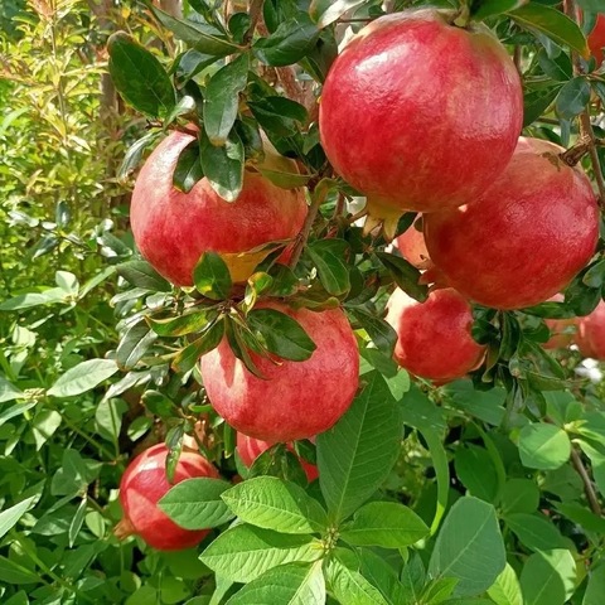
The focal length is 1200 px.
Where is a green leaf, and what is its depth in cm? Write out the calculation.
Position in the image: (359, 448)
Opposite edges: (332, 518), (386, 383)
Size in the image = sqrt((386 - 332)^2 + (518 - 383)^2) = 145 px
True size: about 9.0 cm
Depth = focal length * true size / size in the image = 1200 * 9.0 / 145 = 74.5 cm
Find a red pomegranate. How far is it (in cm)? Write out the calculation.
Position in the image: (420, 112)
Opposite edges: (364, 193), (483, 27)
Size in the image = sqrt((483 - 364)^2 + (193 - 27)^2) = 204 px
True size: about 9.5 cm
Depth = focal length * true size / size in the image = 1200 * 9.5 / 204 = 55.9 cm
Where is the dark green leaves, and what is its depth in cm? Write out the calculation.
Position in the image: (140, 77)
Opposite edges: (111, 35), (165, 115)
Size in the image = sqrt((165 - 111)^2 + (115 - 35)^2) = 97 px
True size: about 4.9 cm
Depth = focal length * true size / size in the image = 1200 * 4.9 / 97 = 60.6 cm
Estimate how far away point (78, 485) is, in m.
0.947
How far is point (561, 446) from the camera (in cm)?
96.0
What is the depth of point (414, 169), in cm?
55.6
